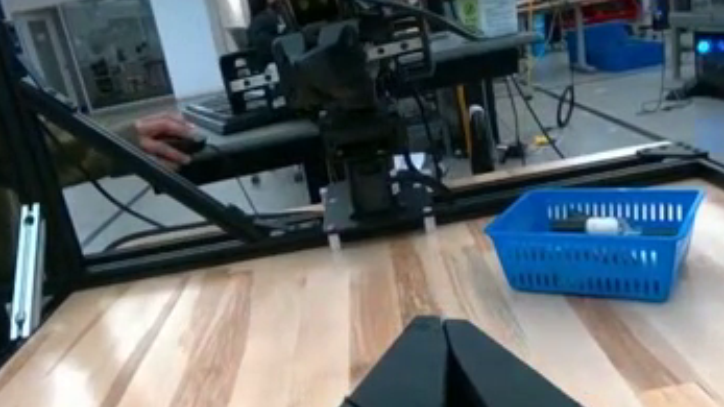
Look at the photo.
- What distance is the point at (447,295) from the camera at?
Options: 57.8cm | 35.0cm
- 57.8cm
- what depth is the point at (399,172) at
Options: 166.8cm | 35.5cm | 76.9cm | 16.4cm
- 76.9cm
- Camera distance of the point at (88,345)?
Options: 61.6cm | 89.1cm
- 61.6cm
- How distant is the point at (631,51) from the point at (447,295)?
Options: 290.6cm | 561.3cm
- 561.3cm
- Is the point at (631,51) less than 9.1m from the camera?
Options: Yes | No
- Yes
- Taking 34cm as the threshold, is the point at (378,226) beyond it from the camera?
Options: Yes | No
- Yes
